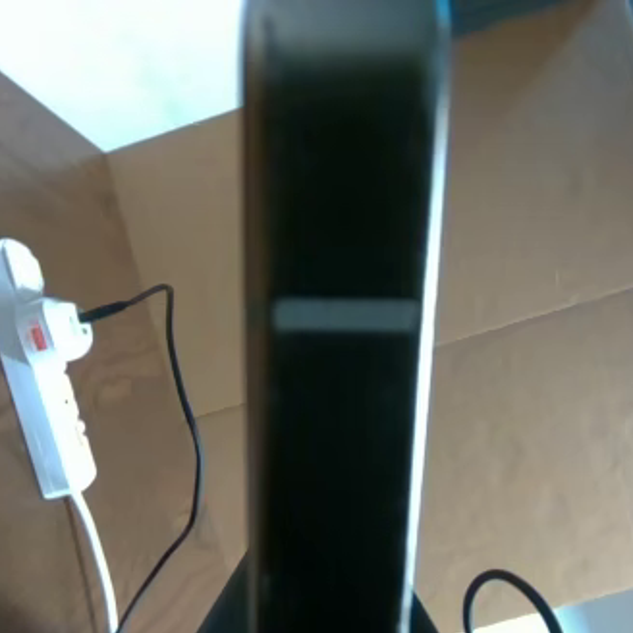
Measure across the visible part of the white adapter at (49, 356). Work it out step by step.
Real span ≈ 20.6 cm
Edges: (13, 240), (89, 483)
Span in pixels = sqrt((89 - 13)^2 + (483 - 240)^2) = 255 px
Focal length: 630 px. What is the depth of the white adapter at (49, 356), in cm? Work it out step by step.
Distance = focal length * real span / span in pixels = 630 * 20.6 / 255 = 50.9 cm
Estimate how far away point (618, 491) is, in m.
0.89
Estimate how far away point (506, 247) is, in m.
0.89
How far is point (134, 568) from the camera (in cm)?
60.8
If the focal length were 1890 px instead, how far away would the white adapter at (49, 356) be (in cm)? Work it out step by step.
Distance = focal length * real span / span in pixels = 1890 * 20.6 / 255 = 152.7 cm
